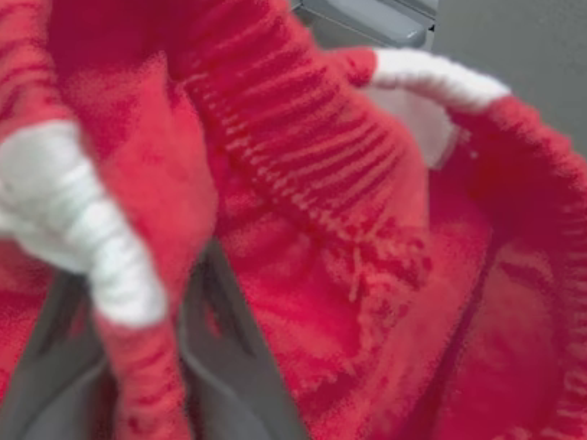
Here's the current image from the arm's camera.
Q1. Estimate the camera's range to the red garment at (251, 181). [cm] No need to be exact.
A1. Somewhere near 10 cm.

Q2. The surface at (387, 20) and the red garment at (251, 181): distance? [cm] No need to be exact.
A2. Just about 73 cm.

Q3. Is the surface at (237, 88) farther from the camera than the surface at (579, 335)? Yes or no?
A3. No.

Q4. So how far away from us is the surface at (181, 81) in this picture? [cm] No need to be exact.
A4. About 9 cm from the camera.

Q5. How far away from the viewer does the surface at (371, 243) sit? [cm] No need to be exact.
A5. Approximately 10 cm.

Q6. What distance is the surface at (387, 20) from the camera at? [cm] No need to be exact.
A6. Maybe 79 cm.

